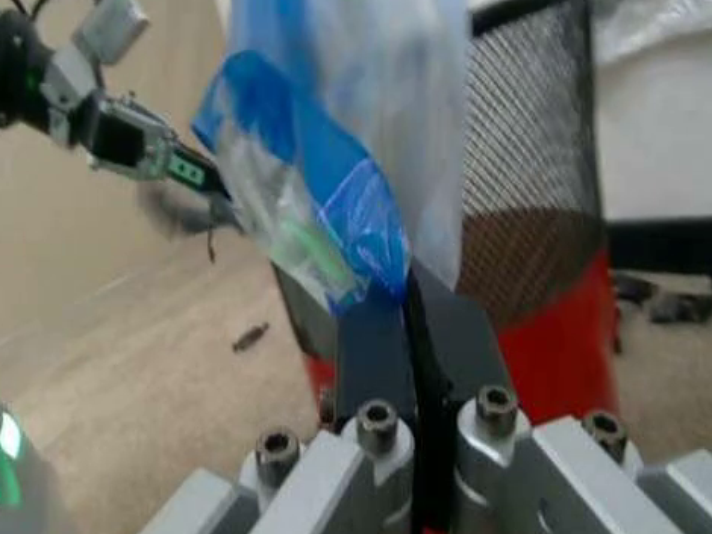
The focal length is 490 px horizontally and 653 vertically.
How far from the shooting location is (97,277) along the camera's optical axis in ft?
6.861

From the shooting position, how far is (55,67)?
371 mm

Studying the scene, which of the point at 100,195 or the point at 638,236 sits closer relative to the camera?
the point at 638,236

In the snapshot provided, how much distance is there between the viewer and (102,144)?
375mm

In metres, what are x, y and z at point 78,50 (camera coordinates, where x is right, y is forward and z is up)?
(-0.216, 0.380, 0.126)

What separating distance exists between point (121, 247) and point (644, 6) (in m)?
2.109

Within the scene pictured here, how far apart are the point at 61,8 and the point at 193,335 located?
1.498 metres

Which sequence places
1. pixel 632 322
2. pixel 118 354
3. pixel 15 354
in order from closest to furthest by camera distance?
pixel 632 322 → pixel 118 354 → pixel 15 354

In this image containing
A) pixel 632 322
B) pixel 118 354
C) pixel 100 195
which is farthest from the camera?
pixel 100 195

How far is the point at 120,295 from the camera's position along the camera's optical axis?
5.995 feet

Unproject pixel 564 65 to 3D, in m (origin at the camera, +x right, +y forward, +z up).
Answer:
(0.103, 0.246, 0.074)

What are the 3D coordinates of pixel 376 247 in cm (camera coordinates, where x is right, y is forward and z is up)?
(0.5, 12.8, 0.4)

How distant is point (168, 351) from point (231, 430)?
465mm

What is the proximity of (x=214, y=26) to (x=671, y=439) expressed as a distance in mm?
2311

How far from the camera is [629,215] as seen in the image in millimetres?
591

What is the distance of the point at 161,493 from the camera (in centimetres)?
57.4

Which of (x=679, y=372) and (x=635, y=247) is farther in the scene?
(x=635, y=247)

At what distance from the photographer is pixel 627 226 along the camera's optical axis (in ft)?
1.954

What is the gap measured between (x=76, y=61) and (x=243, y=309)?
0.748 meters

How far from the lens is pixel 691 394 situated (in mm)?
407

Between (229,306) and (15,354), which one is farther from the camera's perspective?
(15,354)

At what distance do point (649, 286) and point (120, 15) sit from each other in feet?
1.842

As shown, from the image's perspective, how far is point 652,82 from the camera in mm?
529
